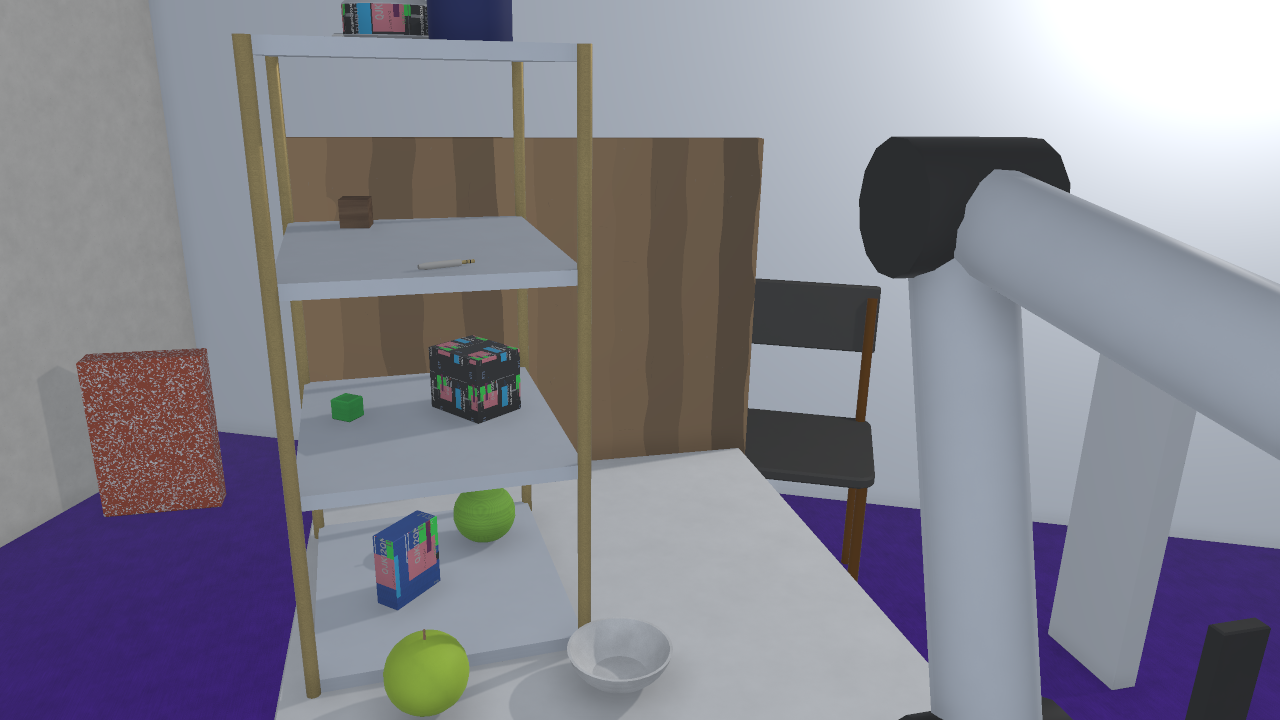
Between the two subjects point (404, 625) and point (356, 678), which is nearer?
point (356, 678)

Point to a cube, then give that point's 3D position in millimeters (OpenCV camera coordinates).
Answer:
[347,407], at (-314, 51, 967)

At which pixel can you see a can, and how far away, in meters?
(385,18), 0.782 meters

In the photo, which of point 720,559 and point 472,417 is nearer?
point 472,417

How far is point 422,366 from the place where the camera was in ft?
4.209

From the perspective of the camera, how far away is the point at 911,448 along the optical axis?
9.839ft

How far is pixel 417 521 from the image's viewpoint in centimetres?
99.5

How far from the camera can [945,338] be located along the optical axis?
574mm

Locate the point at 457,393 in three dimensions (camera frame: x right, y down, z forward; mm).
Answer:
(-200, 37, 986)

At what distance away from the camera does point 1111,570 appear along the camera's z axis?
7.038 ft

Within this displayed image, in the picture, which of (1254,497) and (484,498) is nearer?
(484,498)

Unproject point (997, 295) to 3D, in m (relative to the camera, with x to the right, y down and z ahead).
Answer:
(0.225, -0.041, 0.566)

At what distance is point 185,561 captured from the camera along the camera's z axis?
2.646m

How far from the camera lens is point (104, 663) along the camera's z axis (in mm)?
2194

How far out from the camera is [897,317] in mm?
2879

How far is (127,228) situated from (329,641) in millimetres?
2701

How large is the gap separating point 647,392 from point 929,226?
861 mm

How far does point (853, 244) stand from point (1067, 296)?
2.419 meters

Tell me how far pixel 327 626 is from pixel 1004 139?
0.795 metres
